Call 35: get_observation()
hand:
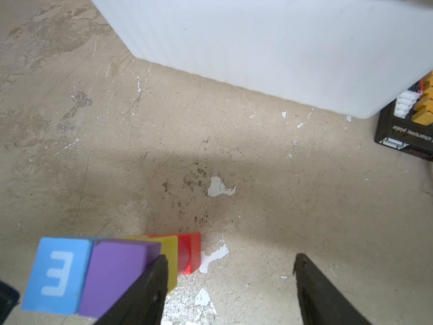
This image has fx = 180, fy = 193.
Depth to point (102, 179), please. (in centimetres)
22.6 cm

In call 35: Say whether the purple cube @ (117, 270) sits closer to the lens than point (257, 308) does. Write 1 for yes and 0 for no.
1

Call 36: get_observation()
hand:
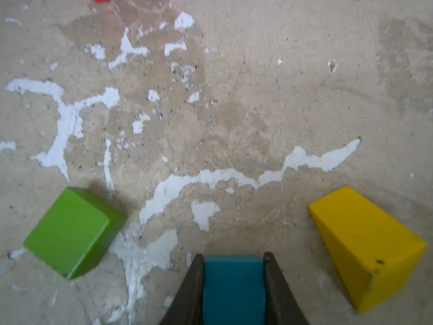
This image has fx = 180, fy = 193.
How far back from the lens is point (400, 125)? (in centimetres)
11.2 cm

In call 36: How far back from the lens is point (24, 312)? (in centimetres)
10.0 cm

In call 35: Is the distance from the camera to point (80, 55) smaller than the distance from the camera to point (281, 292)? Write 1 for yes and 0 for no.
0

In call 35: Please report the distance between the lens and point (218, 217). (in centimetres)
19.0 cm

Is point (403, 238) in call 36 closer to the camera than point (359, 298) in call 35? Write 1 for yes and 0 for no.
1

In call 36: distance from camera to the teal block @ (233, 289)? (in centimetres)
8.0 cm

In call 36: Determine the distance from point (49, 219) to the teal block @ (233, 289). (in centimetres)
9.3 cm

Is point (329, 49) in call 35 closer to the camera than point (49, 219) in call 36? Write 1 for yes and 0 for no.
0

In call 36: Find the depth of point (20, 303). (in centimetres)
10.1 cm

